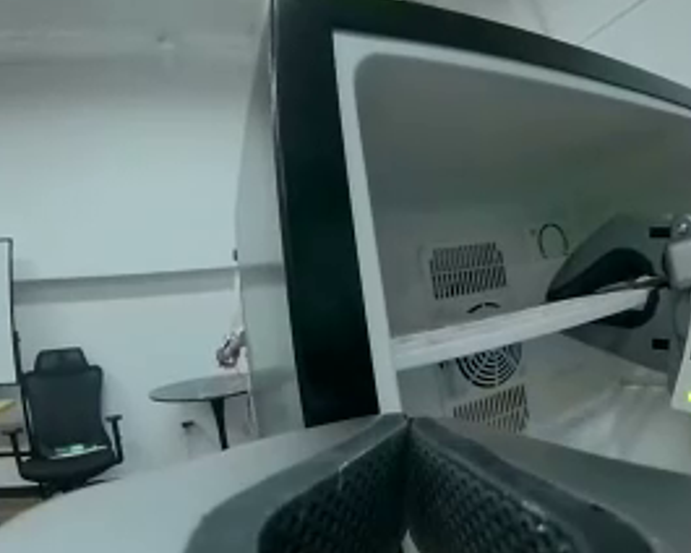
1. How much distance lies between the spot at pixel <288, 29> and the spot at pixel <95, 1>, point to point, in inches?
I'd say 124.6 inches.
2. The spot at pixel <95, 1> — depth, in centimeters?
The camera is 211.5 centimeters from the spot at pixel <95, 1>.
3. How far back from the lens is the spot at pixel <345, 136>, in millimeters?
119 millimeters or so.
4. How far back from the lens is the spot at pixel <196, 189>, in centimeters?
About 272.4 centimeters from the camera.
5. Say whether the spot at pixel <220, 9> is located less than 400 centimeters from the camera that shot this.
yes
